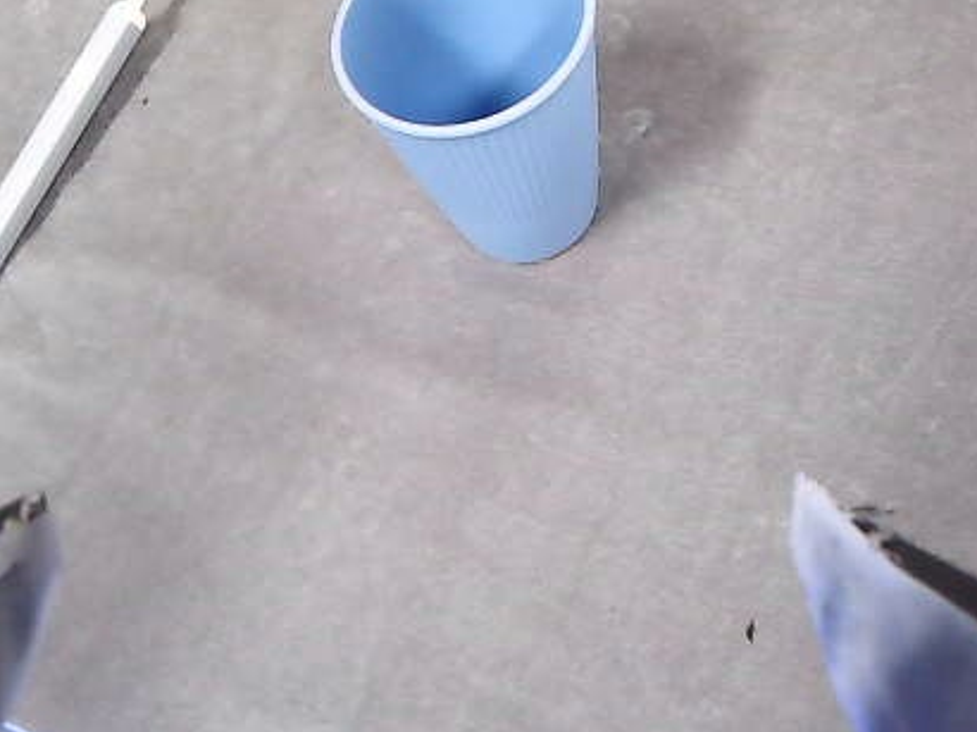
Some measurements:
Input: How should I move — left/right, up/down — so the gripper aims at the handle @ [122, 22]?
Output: Translate 14.2 cm left and 1.9 cm up.
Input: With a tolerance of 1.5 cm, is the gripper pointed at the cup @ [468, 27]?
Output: no
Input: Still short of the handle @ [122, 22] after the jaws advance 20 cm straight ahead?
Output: yes
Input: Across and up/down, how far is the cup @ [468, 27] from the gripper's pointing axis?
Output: Move 1.2 cm right and 3.2 cm up.
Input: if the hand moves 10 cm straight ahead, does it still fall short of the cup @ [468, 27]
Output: yes
